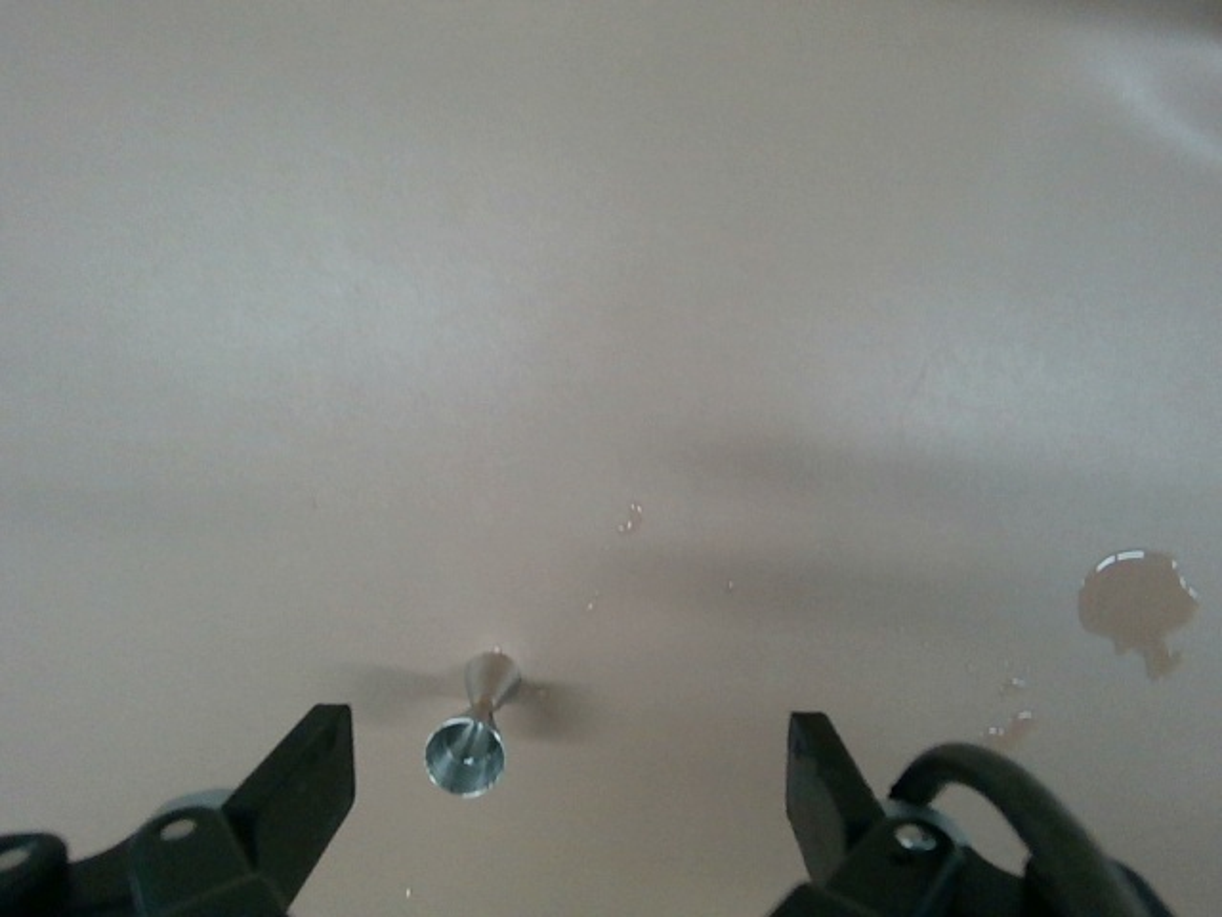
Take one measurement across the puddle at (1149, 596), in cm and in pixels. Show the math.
Physical size ≈ 7.7 cm
Edges: (1113, 646), (1175, 563)
Apparent size = √((1175 - 1113)² + (646 - 563)²) = 104 px
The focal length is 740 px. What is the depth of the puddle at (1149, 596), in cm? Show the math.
Distance from the camera = focal length · physical size / apparent size = 740 · 7.7 / 104 = 54.8 cm
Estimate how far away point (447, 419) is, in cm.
52.2
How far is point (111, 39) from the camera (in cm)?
48.6
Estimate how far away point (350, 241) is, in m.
0.506
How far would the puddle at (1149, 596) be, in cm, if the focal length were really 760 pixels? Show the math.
Distance from the camera = focal length · physical size / apparent size = 760 · 7.7 / 104 = 56.3 cm
